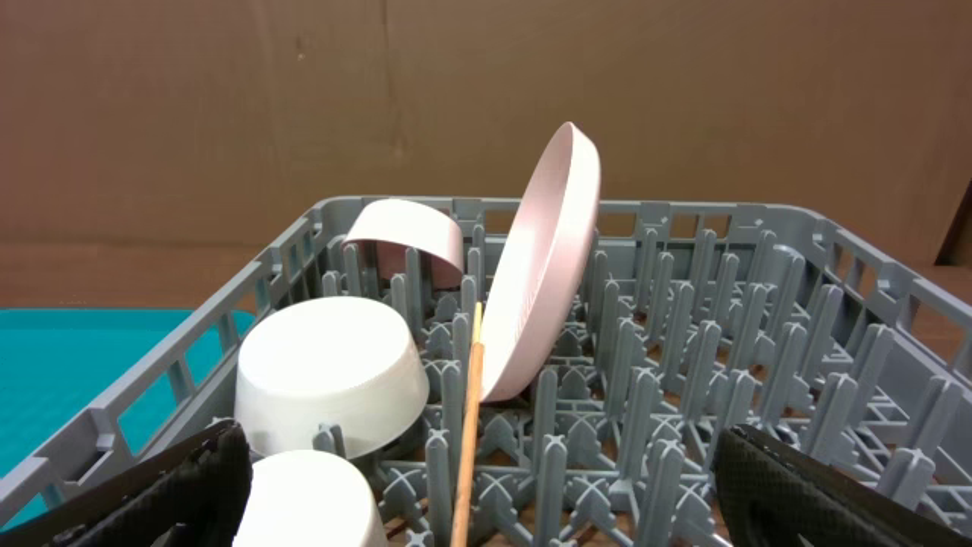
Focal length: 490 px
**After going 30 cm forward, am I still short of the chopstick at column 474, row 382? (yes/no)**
no

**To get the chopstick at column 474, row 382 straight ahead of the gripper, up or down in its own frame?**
down

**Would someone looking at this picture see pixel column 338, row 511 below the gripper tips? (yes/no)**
yes

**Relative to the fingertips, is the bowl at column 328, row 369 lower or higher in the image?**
higher

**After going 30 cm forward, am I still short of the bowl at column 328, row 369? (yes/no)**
no

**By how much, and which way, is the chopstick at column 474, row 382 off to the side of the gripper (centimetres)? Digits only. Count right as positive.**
-0.5

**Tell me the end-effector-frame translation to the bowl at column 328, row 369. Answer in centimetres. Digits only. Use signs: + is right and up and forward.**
-8.4, -8.9, 14.9

